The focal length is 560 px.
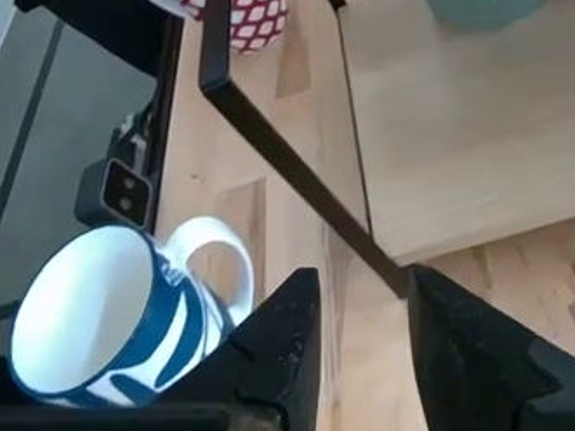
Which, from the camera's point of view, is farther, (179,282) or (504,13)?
(504,13)

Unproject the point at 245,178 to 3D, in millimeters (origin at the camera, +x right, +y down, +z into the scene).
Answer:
(-29, -27, 408)

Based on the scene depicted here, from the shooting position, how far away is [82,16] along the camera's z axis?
2.727ft

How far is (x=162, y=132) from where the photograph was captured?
0.483 meters

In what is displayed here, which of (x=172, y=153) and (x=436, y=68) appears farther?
(x=172, y=153)

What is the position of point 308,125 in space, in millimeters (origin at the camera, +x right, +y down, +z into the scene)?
(16, -65, 404)

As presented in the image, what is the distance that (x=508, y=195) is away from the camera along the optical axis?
255 mm

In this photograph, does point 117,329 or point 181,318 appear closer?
point 181,318

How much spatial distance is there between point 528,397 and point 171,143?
0.436 meters

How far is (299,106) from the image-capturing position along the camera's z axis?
418mm

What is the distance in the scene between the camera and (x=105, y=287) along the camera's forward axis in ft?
0.960

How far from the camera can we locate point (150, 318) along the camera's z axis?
24.1 centimetres

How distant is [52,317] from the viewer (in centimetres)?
28.2

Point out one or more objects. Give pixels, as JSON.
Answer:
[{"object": "blue-striped mug", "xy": [122, 322]}]

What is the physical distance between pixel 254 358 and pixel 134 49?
90.0 cm

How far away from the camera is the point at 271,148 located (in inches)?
7.66

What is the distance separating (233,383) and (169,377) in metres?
0.206

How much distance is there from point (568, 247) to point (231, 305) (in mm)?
178
